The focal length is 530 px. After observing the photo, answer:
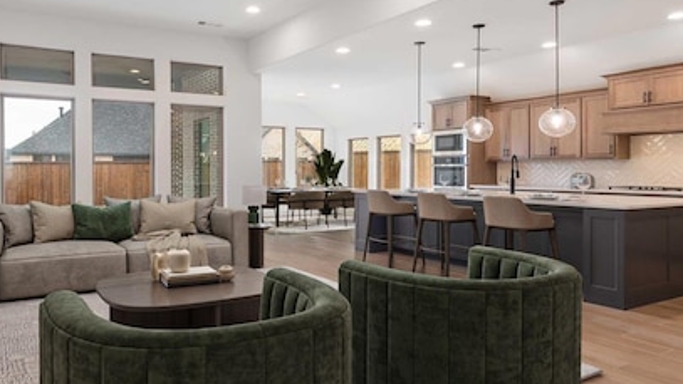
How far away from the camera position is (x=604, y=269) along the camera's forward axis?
4.53 metres

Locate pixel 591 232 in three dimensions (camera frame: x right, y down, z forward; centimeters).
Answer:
(206, 33, 464)

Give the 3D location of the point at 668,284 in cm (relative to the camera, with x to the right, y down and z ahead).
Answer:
(271, 76, 474)

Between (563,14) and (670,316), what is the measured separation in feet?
9.69

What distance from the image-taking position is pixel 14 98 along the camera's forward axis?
6418 millimetres

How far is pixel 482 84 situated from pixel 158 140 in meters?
5.37

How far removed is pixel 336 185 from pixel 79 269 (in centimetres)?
707

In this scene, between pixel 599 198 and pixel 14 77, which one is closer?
pixel 599 198

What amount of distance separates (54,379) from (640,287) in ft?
14.6

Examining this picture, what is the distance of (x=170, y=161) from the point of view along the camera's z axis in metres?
7.50

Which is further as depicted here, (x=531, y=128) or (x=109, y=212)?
(x=531, y=128)

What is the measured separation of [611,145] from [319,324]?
7.60 m

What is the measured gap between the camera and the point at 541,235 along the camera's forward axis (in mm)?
5204

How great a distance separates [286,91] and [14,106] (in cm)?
530

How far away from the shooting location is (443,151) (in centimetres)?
985

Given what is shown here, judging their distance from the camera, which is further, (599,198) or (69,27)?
(69,27)

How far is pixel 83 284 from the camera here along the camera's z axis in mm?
4428

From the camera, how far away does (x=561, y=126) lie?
222 inches

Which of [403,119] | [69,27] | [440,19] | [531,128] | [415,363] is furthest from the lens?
[403,119]

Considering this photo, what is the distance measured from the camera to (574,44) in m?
7.03

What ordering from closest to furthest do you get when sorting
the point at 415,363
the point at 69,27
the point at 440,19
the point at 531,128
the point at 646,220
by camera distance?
the point at 415,363 < the point at 646,220 < the point at 440,19 < the point at 69,27 < the point at 531,128

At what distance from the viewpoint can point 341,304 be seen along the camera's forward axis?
4.82ft

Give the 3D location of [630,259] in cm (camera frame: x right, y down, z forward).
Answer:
(225, 52, 442)
